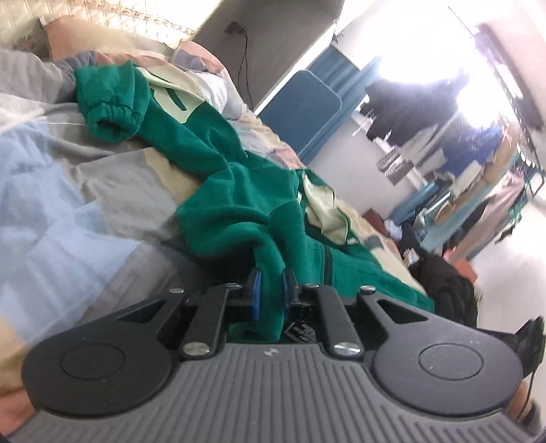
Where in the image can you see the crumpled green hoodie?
[235,204]

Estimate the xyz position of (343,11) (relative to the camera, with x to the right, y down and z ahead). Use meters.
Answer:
(0.390, -1.150, 1.063)

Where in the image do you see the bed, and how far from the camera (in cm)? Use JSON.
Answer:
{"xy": [85, 191], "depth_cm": 24.2}

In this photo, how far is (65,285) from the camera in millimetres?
141

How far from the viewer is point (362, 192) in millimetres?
2613

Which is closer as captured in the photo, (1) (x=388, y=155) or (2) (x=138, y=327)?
(2) (x=138, y=327)

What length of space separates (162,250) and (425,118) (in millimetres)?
1677

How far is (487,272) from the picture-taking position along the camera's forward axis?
1.841m

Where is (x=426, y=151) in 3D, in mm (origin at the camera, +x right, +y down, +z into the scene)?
(1203, -495, 1730)

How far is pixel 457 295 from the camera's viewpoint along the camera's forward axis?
2.383ft

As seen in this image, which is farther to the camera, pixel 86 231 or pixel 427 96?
pixel 427 96

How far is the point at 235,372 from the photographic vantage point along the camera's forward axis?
51mm

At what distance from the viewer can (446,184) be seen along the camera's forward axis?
1.492 m

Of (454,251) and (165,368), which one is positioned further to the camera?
(454,251)

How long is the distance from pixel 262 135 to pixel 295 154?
0.170m

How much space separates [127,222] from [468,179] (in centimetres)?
178.5

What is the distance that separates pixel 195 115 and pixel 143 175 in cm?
22.2

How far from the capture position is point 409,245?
6.975ft

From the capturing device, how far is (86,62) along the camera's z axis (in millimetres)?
289
